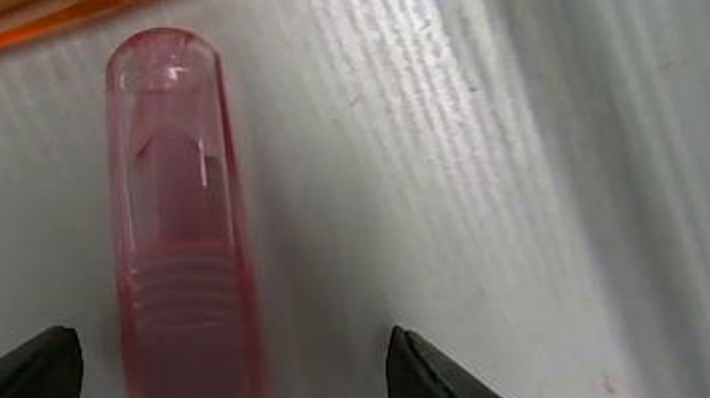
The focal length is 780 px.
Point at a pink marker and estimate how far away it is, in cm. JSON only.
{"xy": [181, 263], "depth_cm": 14.0}
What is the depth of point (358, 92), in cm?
14.1
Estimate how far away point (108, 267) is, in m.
0.149
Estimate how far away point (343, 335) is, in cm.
15.2
